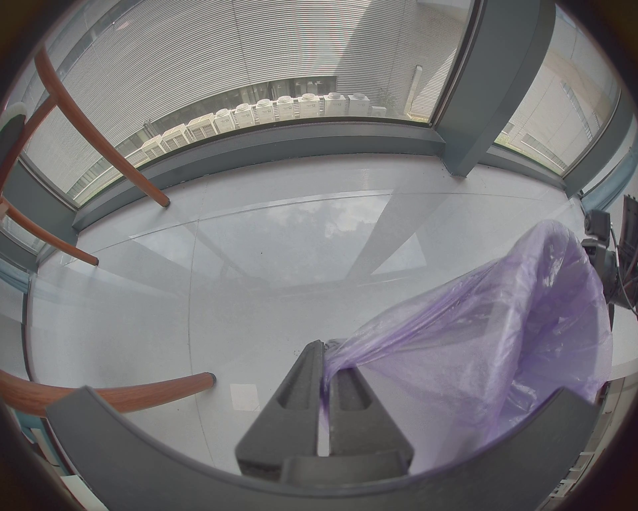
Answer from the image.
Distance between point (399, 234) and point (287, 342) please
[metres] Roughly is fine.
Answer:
Estimated: 0.27m.
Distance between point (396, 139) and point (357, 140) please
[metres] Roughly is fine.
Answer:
Estimated: 0.10m.
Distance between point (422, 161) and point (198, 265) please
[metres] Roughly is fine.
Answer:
Estimated: 0.58m.
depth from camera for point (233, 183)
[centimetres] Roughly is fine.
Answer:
The depth is 36cm.
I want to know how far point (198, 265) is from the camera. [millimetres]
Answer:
291mm.
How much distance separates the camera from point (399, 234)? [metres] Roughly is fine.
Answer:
About 0.31m.
